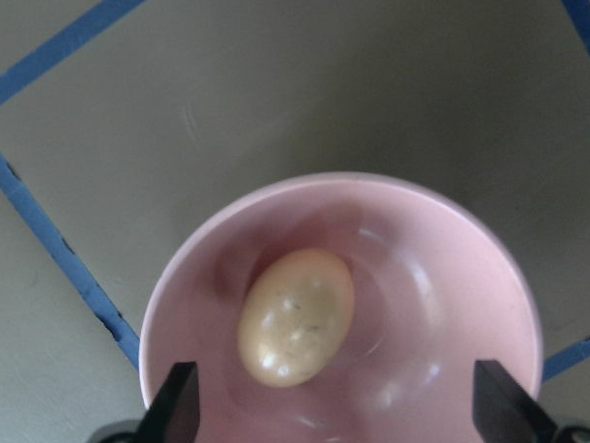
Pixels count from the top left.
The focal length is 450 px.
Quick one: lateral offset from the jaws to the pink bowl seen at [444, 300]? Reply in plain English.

Lining my fingers up with the pink bowl takes a sideways move of 0.048 m to the right.

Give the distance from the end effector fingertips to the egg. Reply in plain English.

Right now, the egg is 0.028 m from the gripper tips.

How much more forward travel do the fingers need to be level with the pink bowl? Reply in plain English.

Along where the gripper points, the separation between its tips and the pink bowl is 0.027 m.

